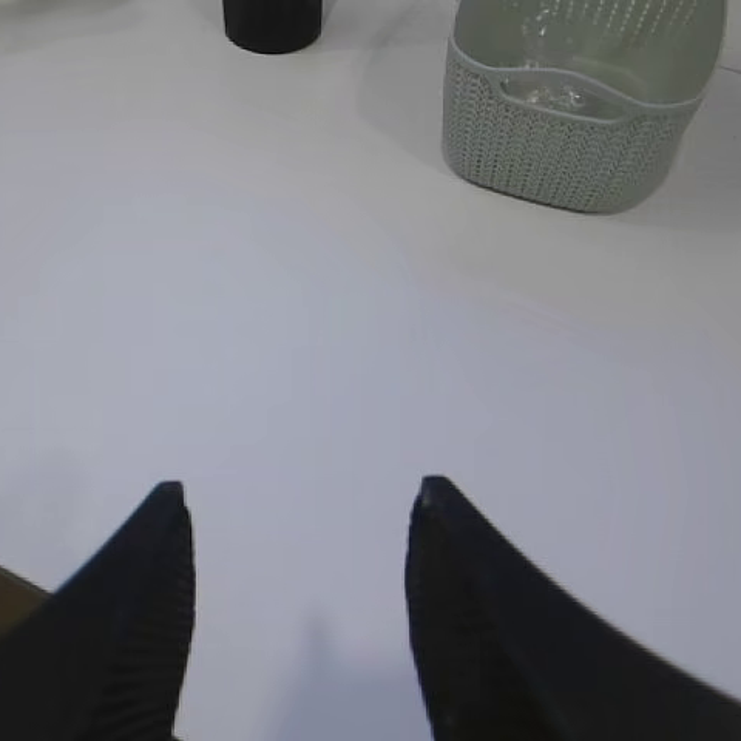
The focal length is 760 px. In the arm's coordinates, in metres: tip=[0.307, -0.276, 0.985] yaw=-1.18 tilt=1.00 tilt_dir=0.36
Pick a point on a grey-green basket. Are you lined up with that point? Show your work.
Grey-green basket: pixel (571, 139)
Spot straight below the gripper: (266, 700)
Error right in the image ≈ 0.174 m
Error up in the image ≈ 0.288 m
Image right, in the arm's axes = (cos(yaw), sin(yaw)) = (cos(-1.18), sin(-1.18)) = (0.381, -0.925)
Image up, in the arm's axes = (-sin(yaw), cos(yaw)) = (0.925, 0.381)
Move = error right · image right + error up · image up = 0.174 · (0.381, -0.925) + 0.288 · (0.925, 0.381) = (0.333, -0.051) m
Target = tip + move = (0.307, -0.276) + (0.333, -0.051) = (0.640, -0.327) m
Distance to move = √(0.333² + (-0.051)²) = 0.337 m
Lined up (within 0.02 m)? 0.337 ≥ 0.02, so no
